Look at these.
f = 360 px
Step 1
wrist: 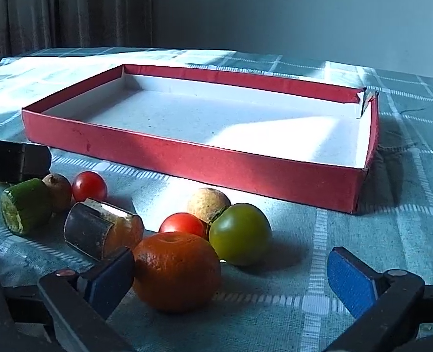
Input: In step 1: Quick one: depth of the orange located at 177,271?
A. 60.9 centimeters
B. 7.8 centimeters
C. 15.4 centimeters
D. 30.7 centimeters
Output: C.
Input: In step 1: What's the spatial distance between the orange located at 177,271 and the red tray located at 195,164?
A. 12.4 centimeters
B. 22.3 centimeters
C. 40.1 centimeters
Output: A.
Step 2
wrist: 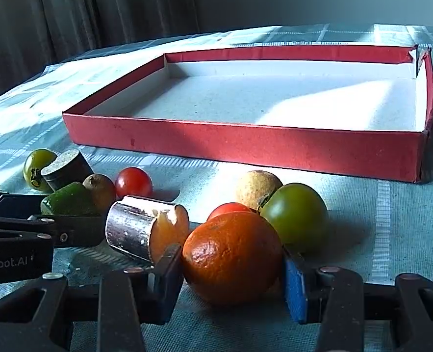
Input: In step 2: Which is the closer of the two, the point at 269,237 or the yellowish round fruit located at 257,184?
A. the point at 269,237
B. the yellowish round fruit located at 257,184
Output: A.
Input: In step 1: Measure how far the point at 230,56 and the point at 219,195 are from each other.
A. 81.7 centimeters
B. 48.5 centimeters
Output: B.
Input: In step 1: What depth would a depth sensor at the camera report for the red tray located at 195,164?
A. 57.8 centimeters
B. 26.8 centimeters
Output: B.
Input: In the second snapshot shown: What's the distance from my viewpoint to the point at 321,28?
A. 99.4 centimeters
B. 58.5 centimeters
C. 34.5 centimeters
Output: B.
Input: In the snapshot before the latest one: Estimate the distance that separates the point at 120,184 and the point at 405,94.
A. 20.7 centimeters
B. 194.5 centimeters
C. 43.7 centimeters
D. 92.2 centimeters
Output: C.
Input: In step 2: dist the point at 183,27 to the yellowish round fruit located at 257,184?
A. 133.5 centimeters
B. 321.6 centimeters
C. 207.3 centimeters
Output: A.
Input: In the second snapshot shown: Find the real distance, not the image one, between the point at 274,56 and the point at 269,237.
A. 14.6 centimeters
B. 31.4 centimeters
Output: B.
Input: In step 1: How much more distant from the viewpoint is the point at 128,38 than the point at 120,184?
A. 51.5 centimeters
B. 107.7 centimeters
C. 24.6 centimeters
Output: B.
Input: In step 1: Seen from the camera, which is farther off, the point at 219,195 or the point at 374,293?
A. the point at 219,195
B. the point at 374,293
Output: A.
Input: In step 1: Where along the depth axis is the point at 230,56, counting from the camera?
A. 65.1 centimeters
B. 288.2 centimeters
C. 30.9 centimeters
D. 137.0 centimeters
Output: A.
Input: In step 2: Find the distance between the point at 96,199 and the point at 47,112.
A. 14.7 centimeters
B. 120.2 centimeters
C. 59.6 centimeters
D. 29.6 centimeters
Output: D.
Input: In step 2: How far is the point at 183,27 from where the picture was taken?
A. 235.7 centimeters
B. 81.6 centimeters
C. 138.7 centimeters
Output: C.
